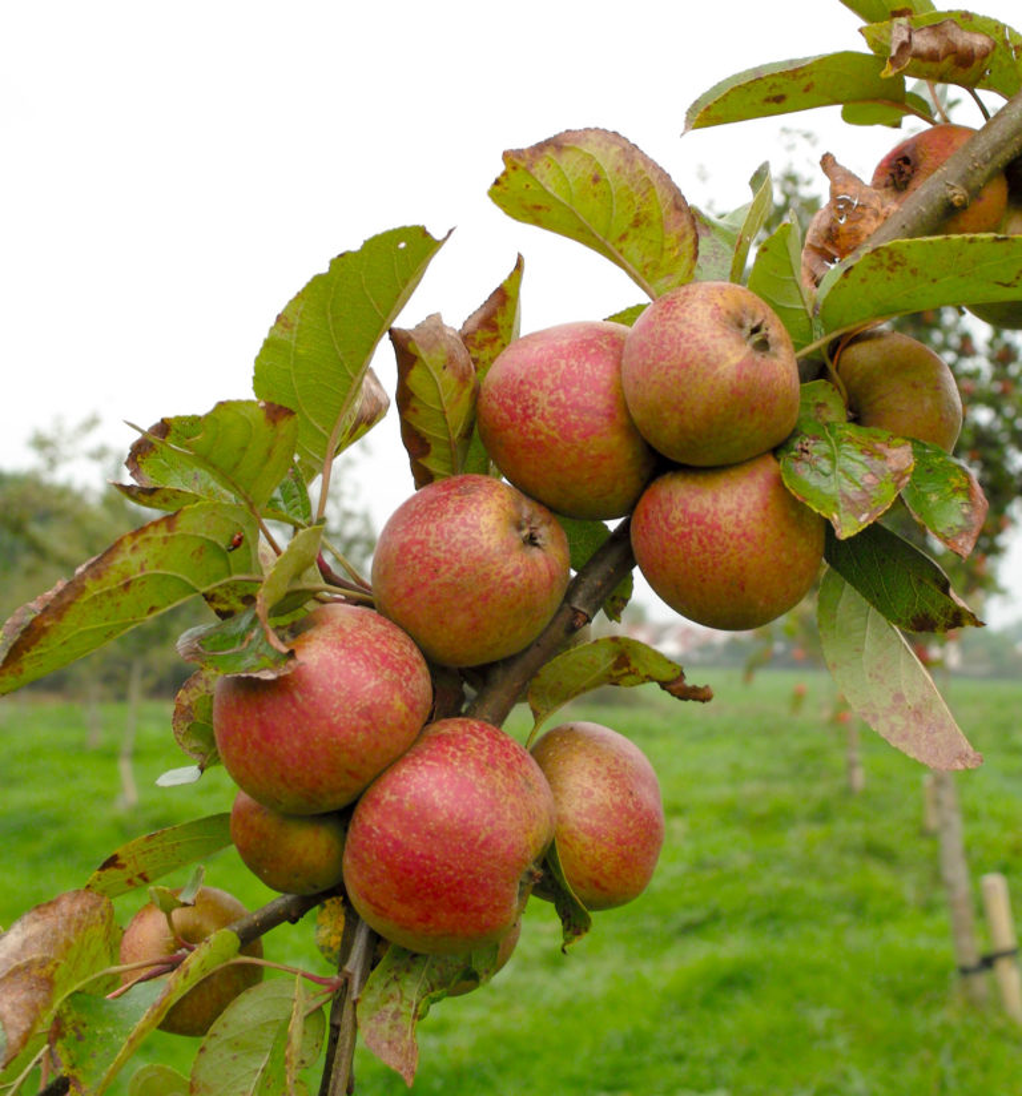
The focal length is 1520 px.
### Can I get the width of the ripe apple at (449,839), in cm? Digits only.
7.0

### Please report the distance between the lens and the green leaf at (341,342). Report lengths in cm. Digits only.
46.9

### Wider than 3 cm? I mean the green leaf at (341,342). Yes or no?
yes

